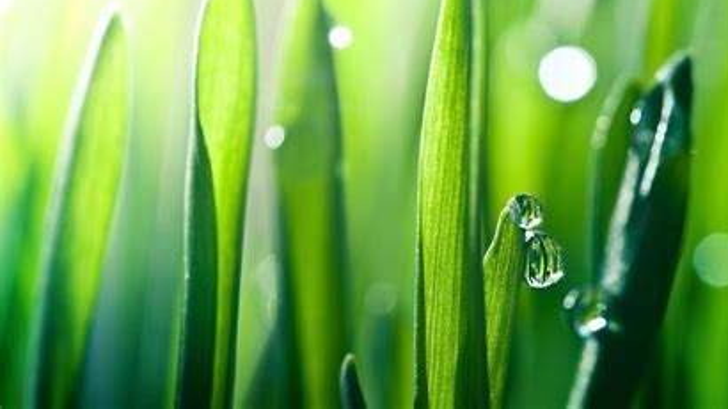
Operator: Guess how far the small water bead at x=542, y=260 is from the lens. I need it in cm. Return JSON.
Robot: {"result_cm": 9.5}
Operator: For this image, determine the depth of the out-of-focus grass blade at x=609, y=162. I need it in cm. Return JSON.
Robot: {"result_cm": 10.6}
